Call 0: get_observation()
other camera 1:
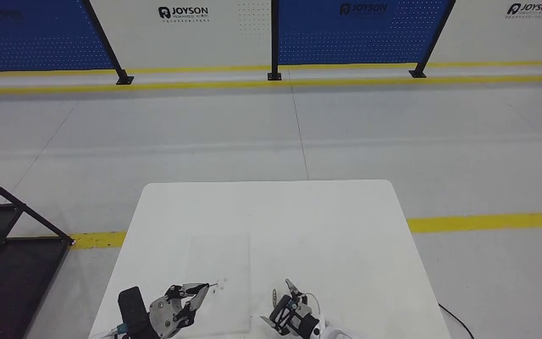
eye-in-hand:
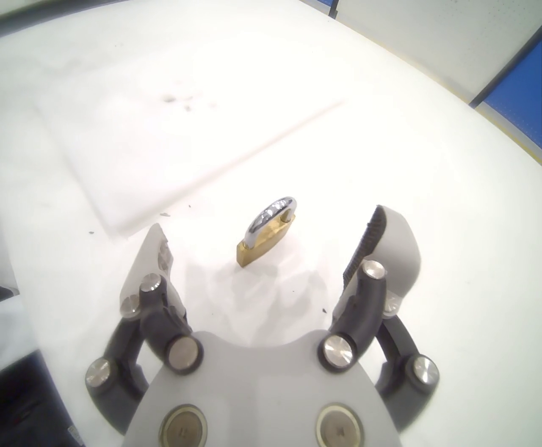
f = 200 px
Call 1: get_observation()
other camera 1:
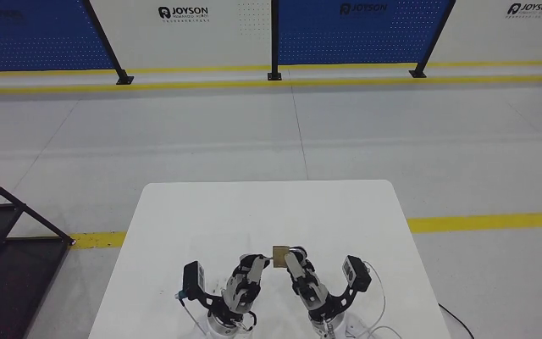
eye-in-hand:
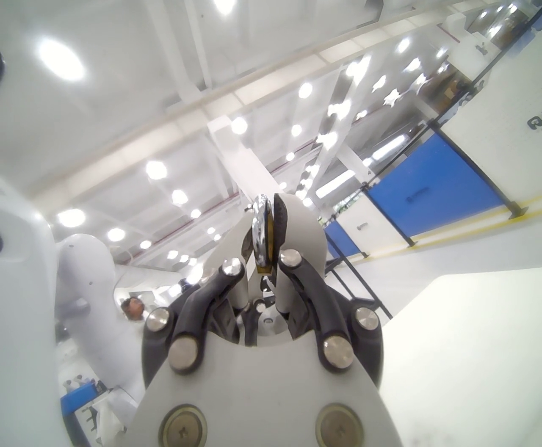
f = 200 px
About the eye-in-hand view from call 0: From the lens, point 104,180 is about 17 cm away.
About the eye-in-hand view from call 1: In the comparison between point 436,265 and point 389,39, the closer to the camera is point 436,265.
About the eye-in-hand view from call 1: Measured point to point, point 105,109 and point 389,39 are 487 cm apart.
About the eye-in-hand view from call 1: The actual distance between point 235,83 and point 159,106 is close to 117 cm.
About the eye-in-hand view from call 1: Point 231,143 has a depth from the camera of 286 cm.
